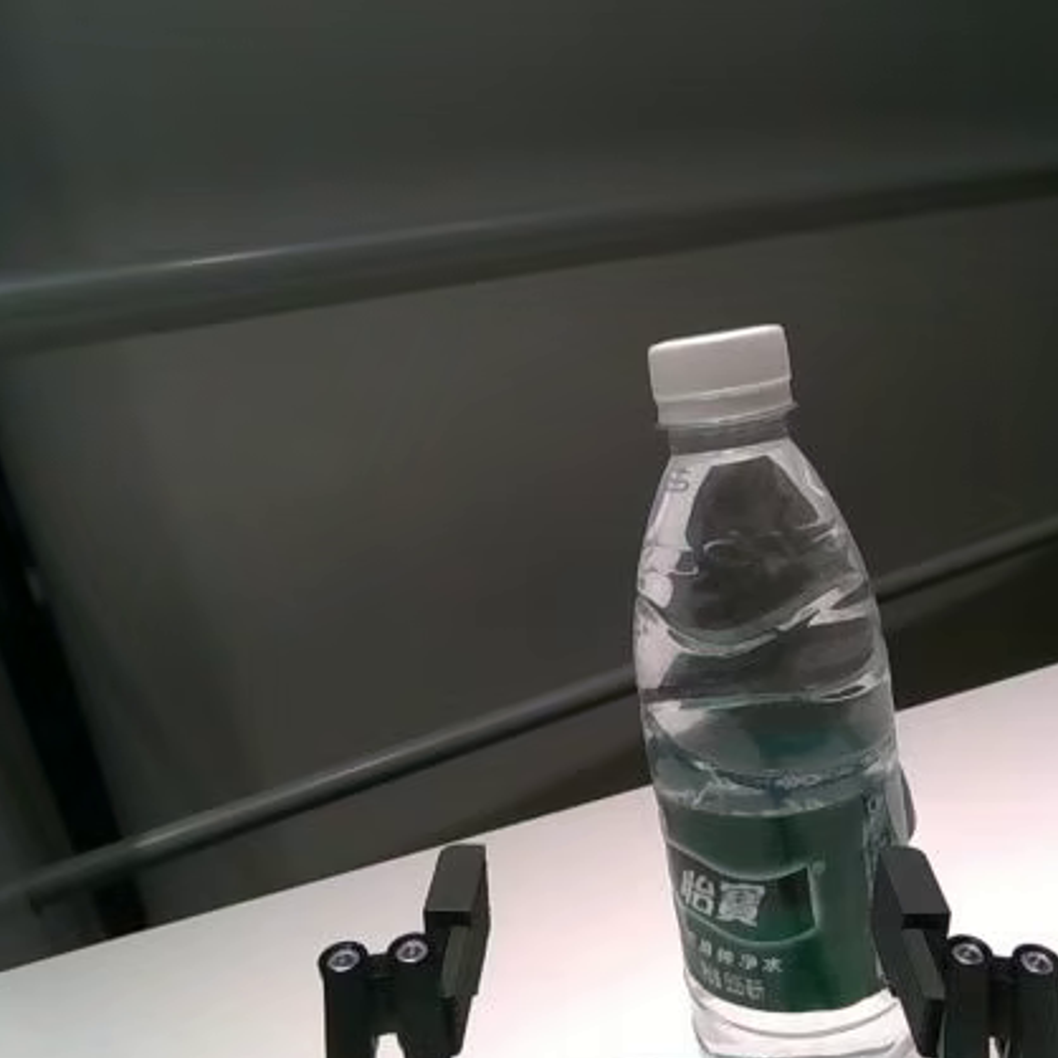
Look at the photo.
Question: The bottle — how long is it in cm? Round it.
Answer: 17

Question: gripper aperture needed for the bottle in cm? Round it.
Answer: 6

